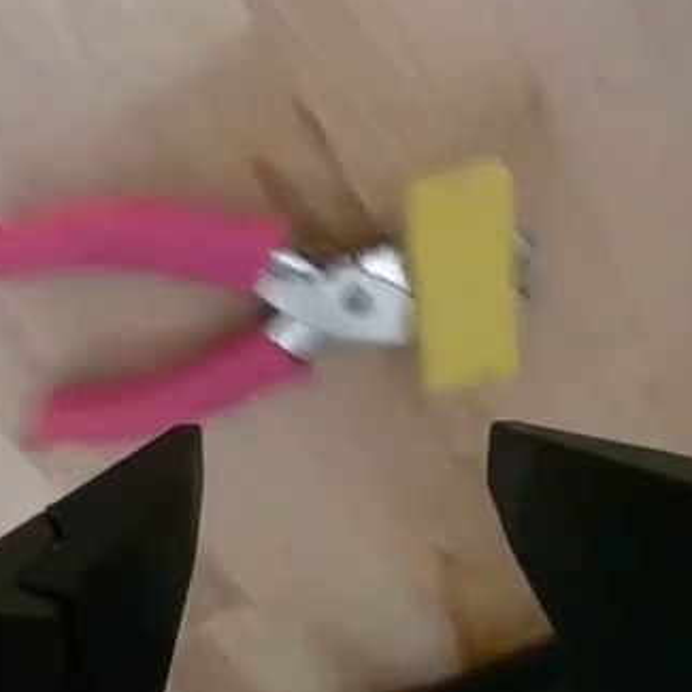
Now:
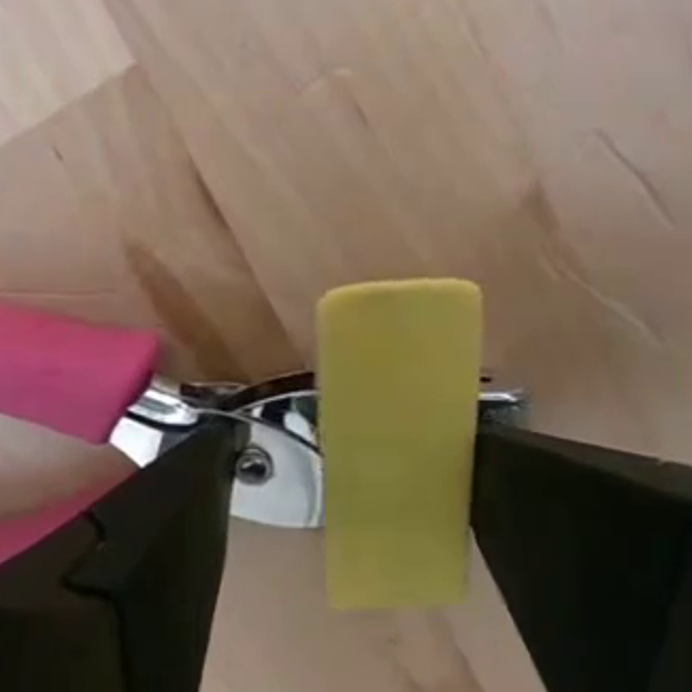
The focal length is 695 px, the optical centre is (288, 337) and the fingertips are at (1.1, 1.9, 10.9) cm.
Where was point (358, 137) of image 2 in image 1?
[415, 71]
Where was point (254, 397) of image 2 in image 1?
[357, 254]
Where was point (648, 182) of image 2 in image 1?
[607, 82]
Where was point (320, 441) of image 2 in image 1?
[408, 283]
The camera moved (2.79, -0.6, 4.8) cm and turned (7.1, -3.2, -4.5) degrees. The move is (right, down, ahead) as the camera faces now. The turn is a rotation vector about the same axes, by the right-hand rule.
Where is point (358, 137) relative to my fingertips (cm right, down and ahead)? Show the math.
Match in image 1: (415, 71)
Lens distortion: small
Without the rotation = (415, 71) rotated by (-7.1, 3.2, 4.5) degrees = (467, 175)
Disparity in x = 467 - 358 = 109 px
Pixels from centre = 467 - 288 = 179 px
Depth = (focal length × move right - pixels from centre × move ahead) / disparity = (695 × 2.79 - 179 × 4.8) / 109 = (1939.05 - 859.2) / 109 = 1079.85 / 109 = 9.9 cm
Right of the camera = (x - centre x) × depth / focal length = (358 - 288) × 9.9 / 695 = 1.0 cm
Down from the camera = (y - centre y) × depth / focal length = (137 - 337) × 9.9 / 695 = -2.8 cm
Offset = (right, down, depth) - fingertips = (1.0, -2.8, 9.9) - (1.1, 1.9, 10.9) = (-0.1, -4.7, -1.0) cm
Between the fingers? no
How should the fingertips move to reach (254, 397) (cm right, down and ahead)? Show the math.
Match in image 1: (357, 254)
Lens distortion: small
Without the rotation = (357, 254) rotated by (-7.1, 3.2, 4.5) degrees = (399, 347)
Disparity in x = 399 - 254 = 145 px
Pixels from centre = 399 - 288 = 111 px
Depth = (focal length × move right - pixels from centre × move ahead) / disparity = (695 × 2.79 - 111 × 4.8) / 145 = (1939.05 - 532.8) / 145 = 1406.25 / 145 = 9.7 cm
Right of the camera = (x - centre x) × depth / focal length = (254 - 288) × 9.7 / 695 = -0.5 cm
Down from the camera = (y - centre y) × depth / focal length = (397 - 337) × 9.7 / 695 = 0.8 cm
Offset = (right, down, depth) - fingertips = (-0.5, 0.8, 9.7) - (1.1, 1.9, 10.9) = (-1.6, -1.1, -1.2) cm
Between the fingers? maybe
